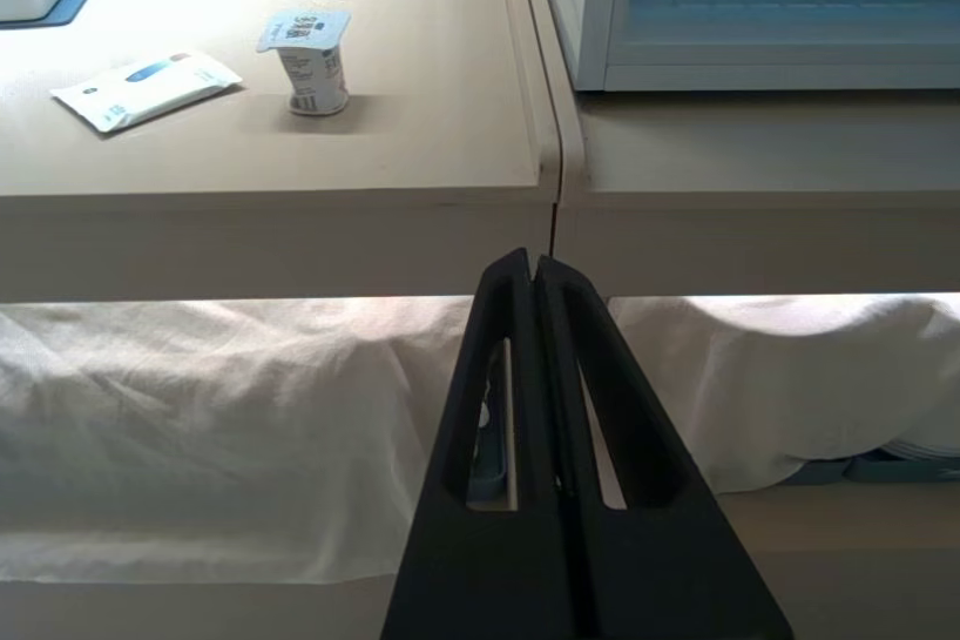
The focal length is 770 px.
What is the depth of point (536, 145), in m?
0.520
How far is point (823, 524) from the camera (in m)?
0.890
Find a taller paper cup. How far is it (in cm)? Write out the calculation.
Location: (302, 34)
Opposite edges: (303, 11), (303, 114)
Span in pixels = 114 − 11 = 103 px
Physical span ≈ 7.5 cm
Depth = focal length × physical span ÷ span in pixels = 770 × 7.5 ÷ 103 = 56.1 cm
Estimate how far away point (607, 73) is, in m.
0.579
